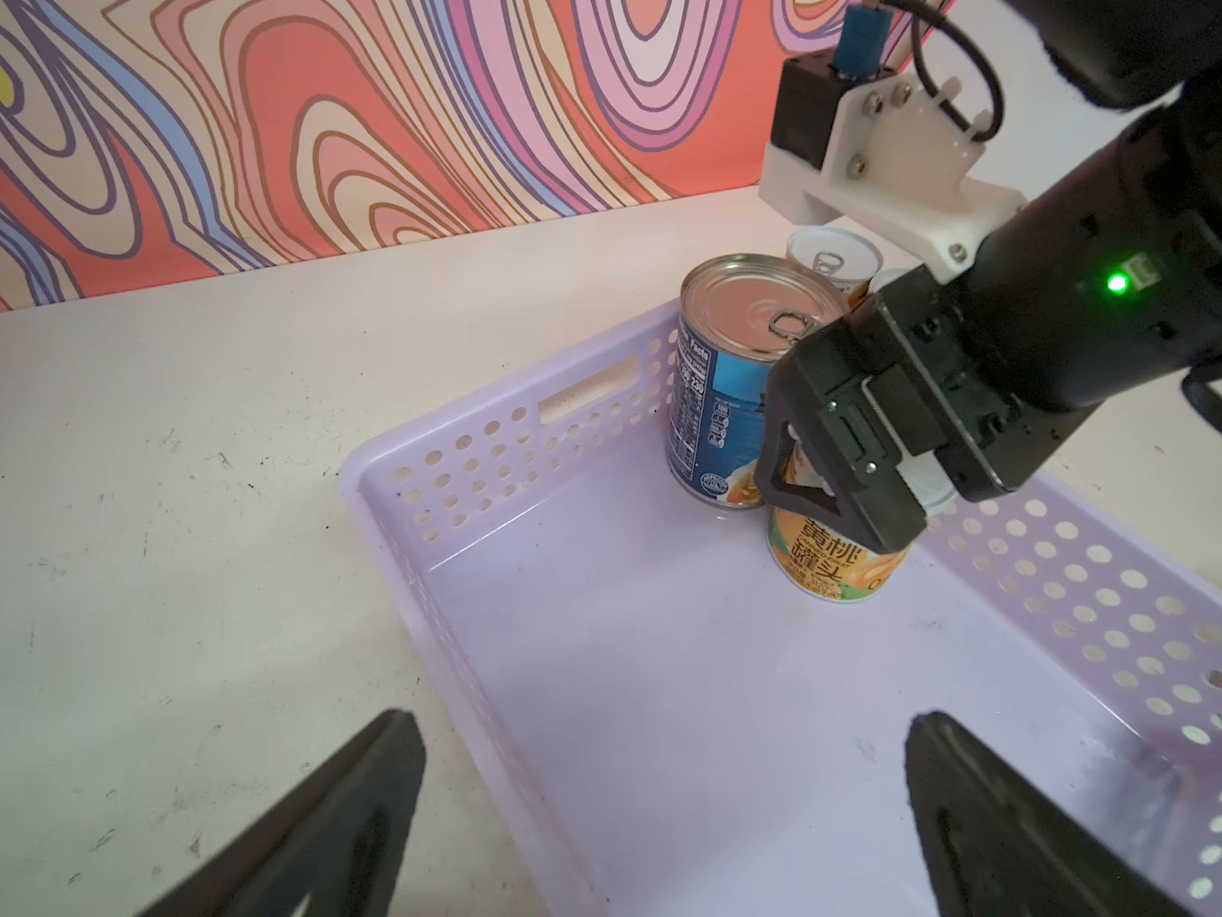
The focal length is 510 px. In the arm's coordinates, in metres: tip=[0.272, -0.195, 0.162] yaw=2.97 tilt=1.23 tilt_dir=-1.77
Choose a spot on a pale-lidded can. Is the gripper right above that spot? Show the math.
Pale-lidded can: at (829, 565)
Where the gripper would land: (635, 863)
Error right in the image ≈ 0.093 m
Error up in the image ≈ 0.108 m
Image right, in the arm's axes = (cos(yaw), sin(yaw)) = (cos(2.97), sin(2.97)) = (-0.985, 0.171)
Image up, in the arm's axes = (-sin(yaw), cos(yaw)) = (-0.171, -0.985)
Move = error right · image right + error up · image up = 0.093 · (-0.985, 0.171) + 0.108 · (-0.171, -0.985) = (-0.110, -0.090) m
Goal = tip + move = (0.272, -0.195) + (-0.110, -0.090) = (0.162, -0.285) m
Distance to move = √((-0.110)² + (-0.090)²) = 0.142 m
Lined up (within 0.02 m)? 0.142 ≥ 0.02, so no
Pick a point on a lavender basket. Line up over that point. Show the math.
Lavender basket: at (682, 711)
Where the gripper would land: (635, 863)
Error right in the image ≈ 0.020 m
Error up in the image ≈ 0.053 m
Image right, in the arm's axes = (cos(yaw), sin(yaw)) = (cos(2.97), sin(2.97)) = (-0.985, 0.171)
Image up, in the arm's axes = (-sin(yaw), cos(yaw)) = (-0.171, -0.985)
Move = error right · image right + error up · image up = 0.020 · (-0.985, 0.171) + 0.053 · (-0.171, -0.985) = (-0.029, -0.049) m
Goal = tip + move = (0.272, -0.195) + (-0.029, -0.049) = (0.243, -0.244) m
Distance to move = √((-0.029)² + (-0.049)²) = 0.057 m
Lined up already (within 0.02 m)? 0.057 ≥ 0.02, so no
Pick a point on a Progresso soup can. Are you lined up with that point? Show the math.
Progresso soup can: at (753, 300)
Where the gripper would land: (635, 863)
Error right in the image ≈ 0.050 m
Error up in the image ≈ 0.202 m
Image right, in the arm's axes = (cos(yaw), sin(yaw)) = (cos(2.97), sin(2.97)) = (-0.985, 0.171)
Image up, in the arm's axes = (-sin(yaw), cos(yaw)) = (-0.171, -0.985)
Move = error right · image right + error up · image up = 0.050 · (-0.985, 0.171) + 0.202 · (-0.171, -0.985) = (-0.084, -0.190) m
Goal = tip + move = (0.272, -0.195) + (-0.084, -0.190) = (0.188, -0.385) m
Distance to move = √((-0.084)² + (-0.190)²) = 0.208 m
Lined up (within 0.02 m)? 0.208 ≥ 0.02, so no
